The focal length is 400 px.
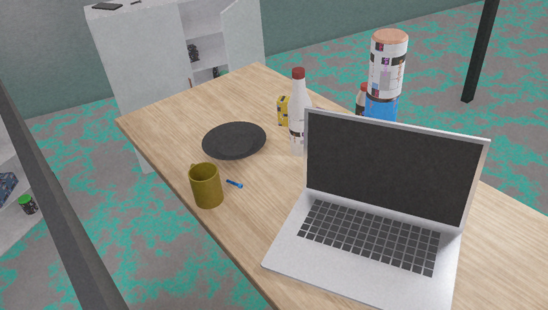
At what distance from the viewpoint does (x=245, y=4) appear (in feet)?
6.592

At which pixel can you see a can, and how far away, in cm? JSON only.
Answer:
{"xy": [387, 62], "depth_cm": 74.4}

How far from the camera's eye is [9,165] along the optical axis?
86.06 inches

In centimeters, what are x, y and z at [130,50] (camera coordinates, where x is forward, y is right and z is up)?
(202.3, -72.2, 52.8)

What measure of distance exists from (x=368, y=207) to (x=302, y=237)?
16.5 cm

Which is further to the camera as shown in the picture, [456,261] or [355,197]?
[355,197]

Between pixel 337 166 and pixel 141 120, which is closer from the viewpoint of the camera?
pixel 337 166

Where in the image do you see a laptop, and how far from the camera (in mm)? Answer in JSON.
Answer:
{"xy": [379, 212], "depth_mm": 854}

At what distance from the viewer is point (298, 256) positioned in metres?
0.781

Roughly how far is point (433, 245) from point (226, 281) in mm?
1248

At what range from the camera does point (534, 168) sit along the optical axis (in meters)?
2.253

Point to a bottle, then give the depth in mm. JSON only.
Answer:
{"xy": [297, 111], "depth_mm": 951}

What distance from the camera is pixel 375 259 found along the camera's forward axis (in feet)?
2.498

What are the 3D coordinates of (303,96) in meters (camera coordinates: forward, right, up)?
(0.941, 0.069, 0.137)

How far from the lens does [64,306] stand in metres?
1.798

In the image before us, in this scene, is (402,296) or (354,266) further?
(354,266)

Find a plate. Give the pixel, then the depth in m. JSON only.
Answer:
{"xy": [234, 141], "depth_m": 1.106}

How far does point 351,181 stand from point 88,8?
1765 mm

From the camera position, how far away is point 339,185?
0.873 meters

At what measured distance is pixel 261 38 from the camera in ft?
7.428

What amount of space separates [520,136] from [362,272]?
2233 millimetres
